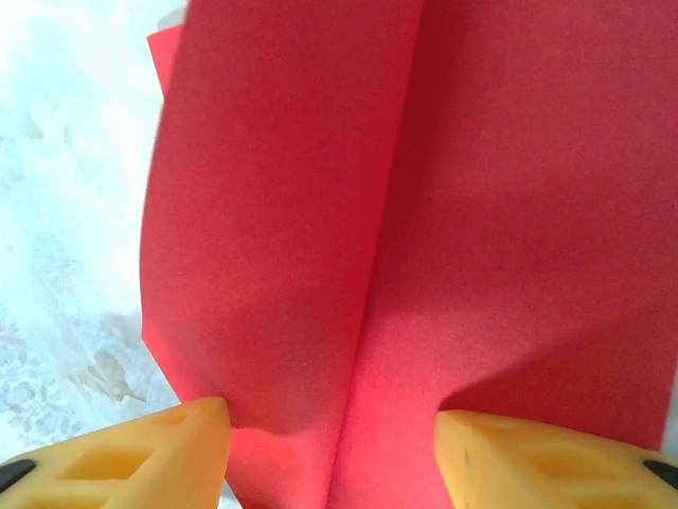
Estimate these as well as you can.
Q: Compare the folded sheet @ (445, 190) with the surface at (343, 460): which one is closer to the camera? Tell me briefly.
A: The closer one is the folded sheet @ (445, 190).
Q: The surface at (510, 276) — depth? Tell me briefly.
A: Roughly 7.0cm from the viewpoint.
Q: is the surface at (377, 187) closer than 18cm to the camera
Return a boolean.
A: true
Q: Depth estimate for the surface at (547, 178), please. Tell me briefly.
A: Estimated at 6.3cm.
